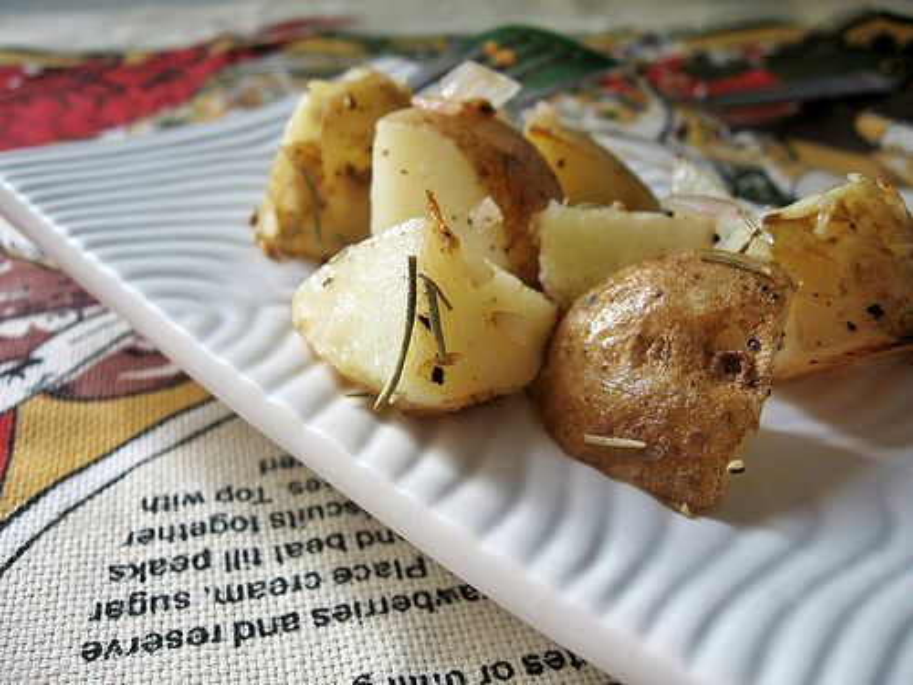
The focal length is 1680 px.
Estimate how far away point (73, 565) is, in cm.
25.2
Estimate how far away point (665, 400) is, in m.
0.250
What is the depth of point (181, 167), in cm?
35.4
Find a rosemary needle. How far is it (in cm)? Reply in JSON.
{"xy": [404, 338], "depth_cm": 24.8}
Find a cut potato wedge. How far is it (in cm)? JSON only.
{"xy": [464, 331], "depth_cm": 25.9}
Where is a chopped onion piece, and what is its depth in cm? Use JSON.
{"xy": [479, 84], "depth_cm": 30.2}
